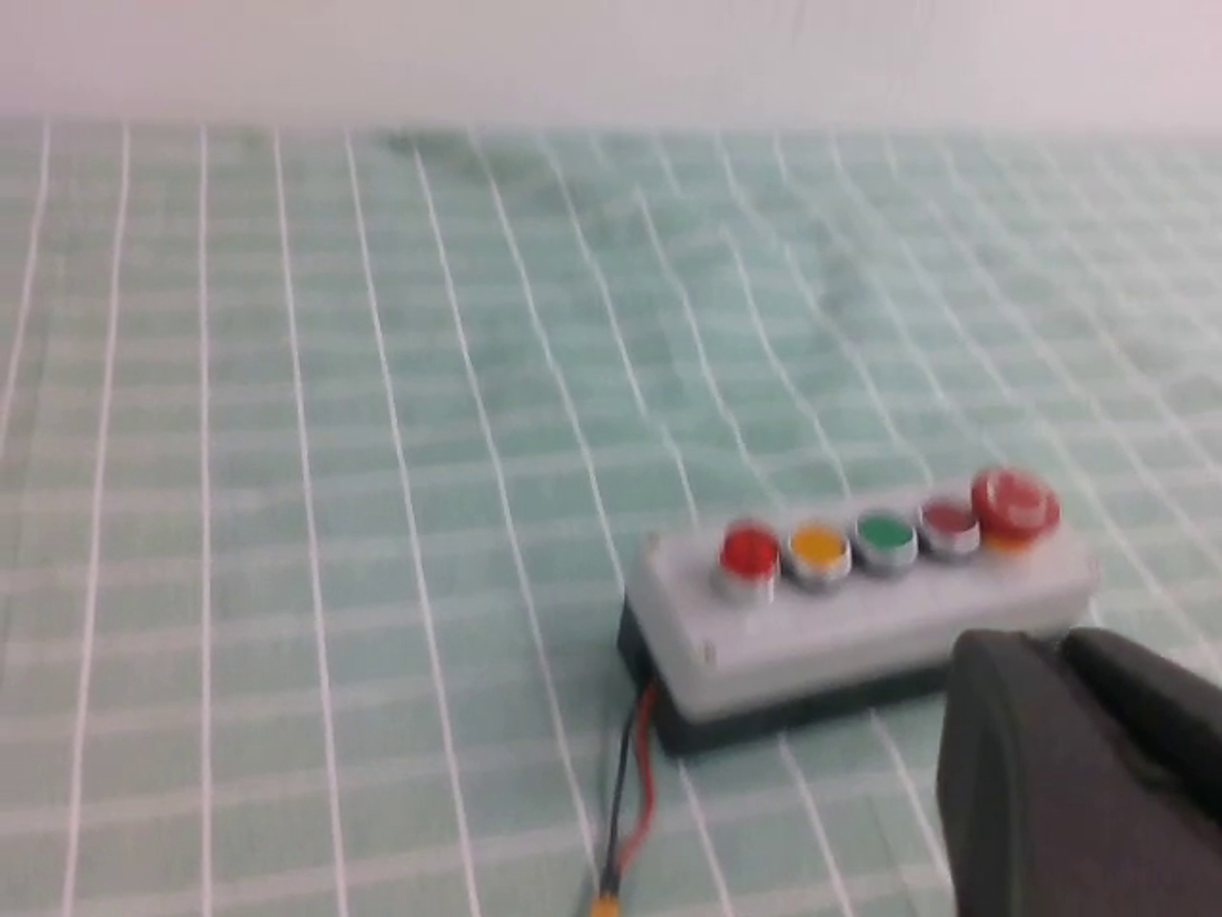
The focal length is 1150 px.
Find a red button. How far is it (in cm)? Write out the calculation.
Position in the image: (1016, 507)
Endpoints: (972, 504), (1058, 504)
Size in pixels = 1058 - 972 = 86 px
Real size ≈ 3.8 cm
Distance from the camera = focal length * real size / size in pixels = 1150 * 3.8 / 86 = 50.8 cm
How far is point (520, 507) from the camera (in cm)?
58.4
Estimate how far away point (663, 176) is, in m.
0.826
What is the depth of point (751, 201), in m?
0.821
